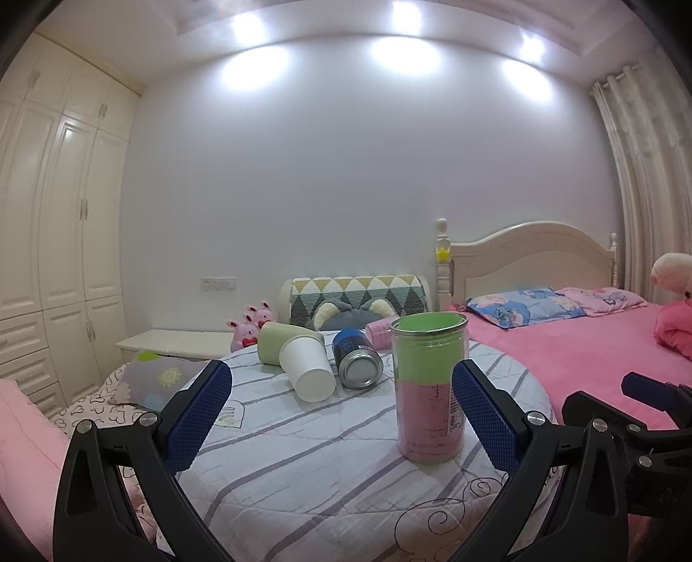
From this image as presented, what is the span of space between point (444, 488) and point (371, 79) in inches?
74.06

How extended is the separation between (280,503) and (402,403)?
0.442ft

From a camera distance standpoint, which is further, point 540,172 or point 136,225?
point 136,225

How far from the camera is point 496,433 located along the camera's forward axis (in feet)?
0.220

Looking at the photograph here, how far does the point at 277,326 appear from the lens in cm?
45.1

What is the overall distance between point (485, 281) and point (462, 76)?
143.7 cm

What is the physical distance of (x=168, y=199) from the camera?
1461 millimetres

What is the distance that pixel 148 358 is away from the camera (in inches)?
41.77

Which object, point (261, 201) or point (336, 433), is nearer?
point (336, 433)

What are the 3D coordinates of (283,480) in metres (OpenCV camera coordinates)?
(-0.049, 0.167, 0.179)

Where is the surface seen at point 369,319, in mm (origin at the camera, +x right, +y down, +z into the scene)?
(120, 147, 1124)

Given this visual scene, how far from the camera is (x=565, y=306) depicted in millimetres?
1035

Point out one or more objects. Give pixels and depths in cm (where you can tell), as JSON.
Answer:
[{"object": "blue can", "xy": [357, 357], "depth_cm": 35.7}, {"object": "tall clear jar", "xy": [429, 389]}, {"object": "pale green cup", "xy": [270, 343], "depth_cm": 43.3}, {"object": "white paper cup", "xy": [308, 370], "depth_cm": 31.5}, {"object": "striped quilt", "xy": [312, 467], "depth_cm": 19.8}]

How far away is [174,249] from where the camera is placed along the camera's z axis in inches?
58.74

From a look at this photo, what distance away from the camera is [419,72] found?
1.302 meters

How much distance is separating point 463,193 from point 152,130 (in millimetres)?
2272

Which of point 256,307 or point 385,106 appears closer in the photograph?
point 256,307

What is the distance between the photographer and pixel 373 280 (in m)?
1.350
